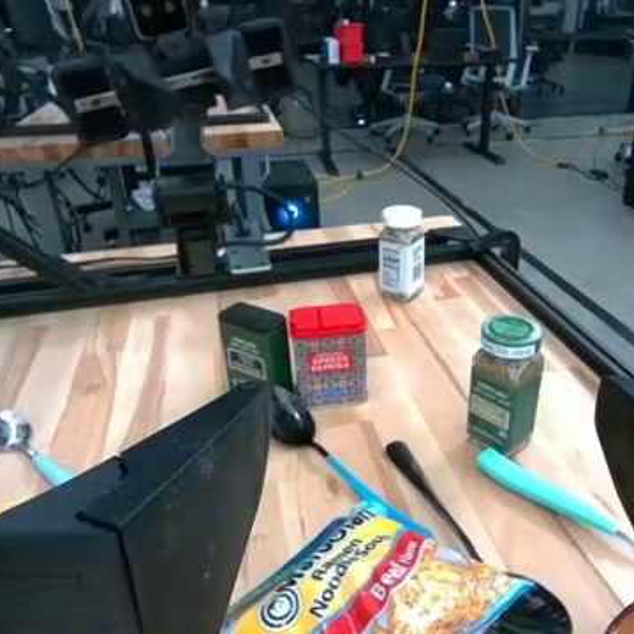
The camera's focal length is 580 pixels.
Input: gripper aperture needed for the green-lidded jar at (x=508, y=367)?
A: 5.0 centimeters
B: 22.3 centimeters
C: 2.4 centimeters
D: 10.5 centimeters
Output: A
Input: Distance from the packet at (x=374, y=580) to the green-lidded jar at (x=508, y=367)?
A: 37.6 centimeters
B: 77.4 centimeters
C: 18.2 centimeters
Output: C
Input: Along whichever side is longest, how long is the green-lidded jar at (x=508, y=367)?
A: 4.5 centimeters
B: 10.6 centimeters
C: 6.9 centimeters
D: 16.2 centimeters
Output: B
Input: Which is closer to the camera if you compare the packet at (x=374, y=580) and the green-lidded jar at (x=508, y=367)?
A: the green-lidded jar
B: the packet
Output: B
